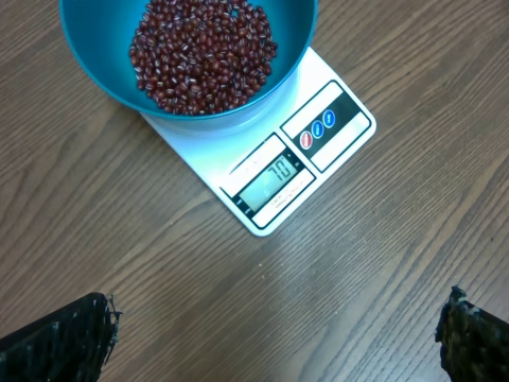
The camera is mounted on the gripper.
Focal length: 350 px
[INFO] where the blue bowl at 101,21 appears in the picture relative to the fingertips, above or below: Above.
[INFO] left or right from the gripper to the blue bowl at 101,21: Left.
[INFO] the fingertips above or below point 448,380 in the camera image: Above.
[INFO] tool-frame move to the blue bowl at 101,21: Left 5.2 inches, up 2.9 inches, forward 8.2 inches.
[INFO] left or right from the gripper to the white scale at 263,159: Left.
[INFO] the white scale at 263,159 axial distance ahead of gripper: 8.2 inches.
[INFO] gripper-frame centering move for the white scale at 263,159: Left 0.6 inches, down 1.3 inches.
